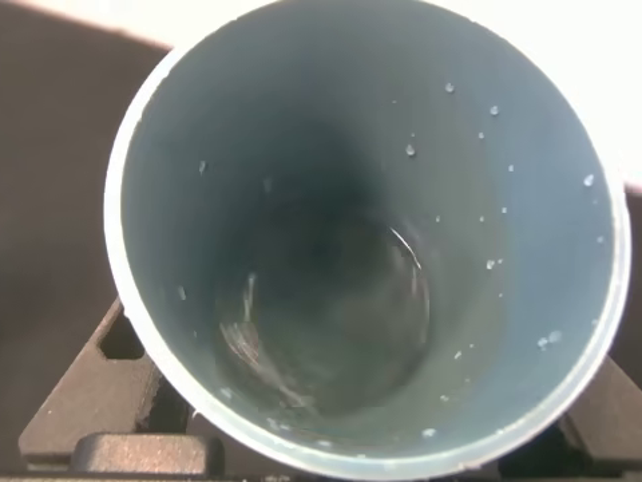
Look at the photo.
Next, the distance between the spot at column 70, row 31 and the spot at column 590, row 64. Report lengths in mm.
about 525 millimetres
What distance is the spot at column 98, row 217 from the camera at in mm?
about 334 millimetres
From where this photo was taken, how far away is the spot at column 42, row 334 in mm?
about 278 millimetres
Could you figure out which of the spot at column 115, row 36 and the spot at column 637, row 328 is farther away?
the spot at column 115, row 36
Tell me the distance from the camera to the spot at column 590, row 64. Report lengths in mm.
about 383 millimetres
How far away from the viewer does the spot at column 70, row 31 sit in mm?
about 470 millimetres
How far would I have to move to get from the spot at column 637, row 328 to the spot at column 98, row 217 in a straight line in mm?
about 411 millimetres
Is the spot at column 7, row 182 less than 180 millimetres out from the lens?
no
